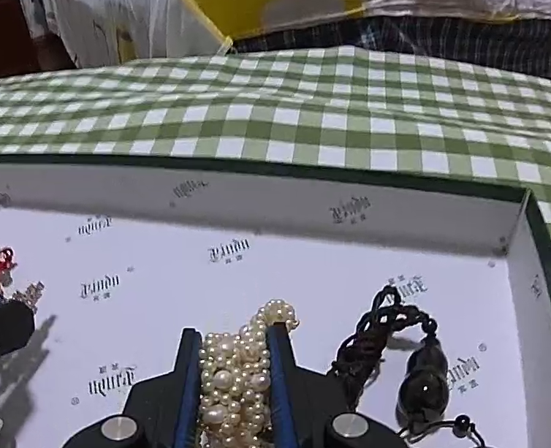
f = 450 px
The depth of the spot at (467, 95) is three hundred forty-eight millimetres.
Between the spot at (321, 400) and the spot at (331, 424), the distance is eleven millimetres.
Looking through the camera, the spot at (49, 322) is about one hundred seventy-one millimetres away.
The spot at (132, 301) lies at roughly one hundred seventy-nine millimetres from the camera.
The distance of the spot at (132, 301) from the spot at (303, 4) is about four hundred four millimetres.
